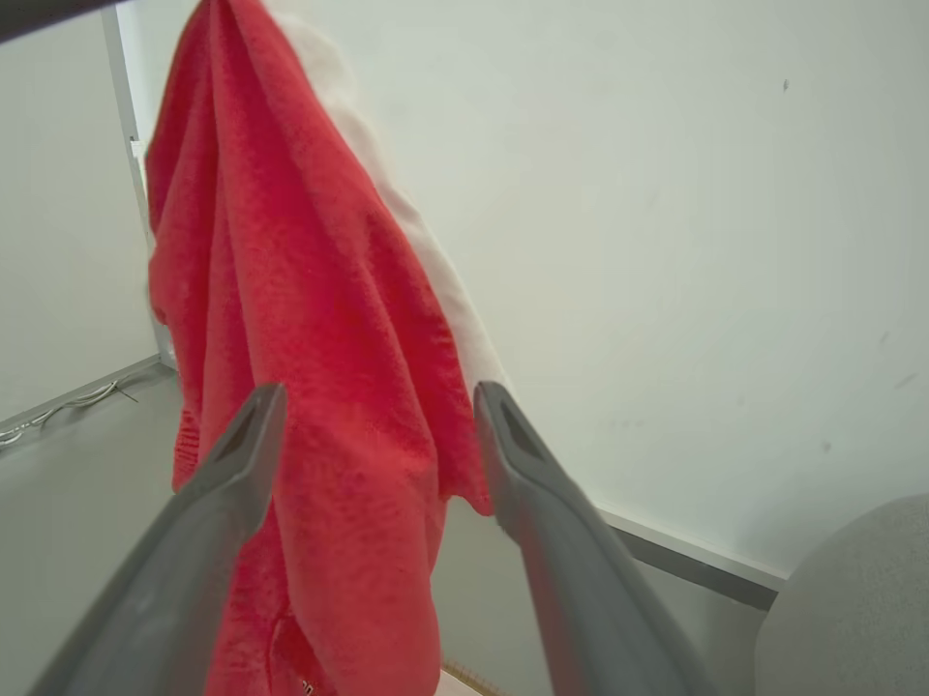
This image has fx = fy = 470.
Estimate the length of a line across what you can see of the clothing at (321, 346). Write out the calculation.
True size ≈ 9.5 cm
Opposite edges: (180, 369), (450, 326)
Apparent size = √((450 - 180)² + (369 - 326)²) = 273 px
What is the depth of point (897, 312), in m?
0.404
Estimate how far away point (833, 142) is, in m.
0.385
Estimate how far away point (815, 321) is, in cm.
44.2
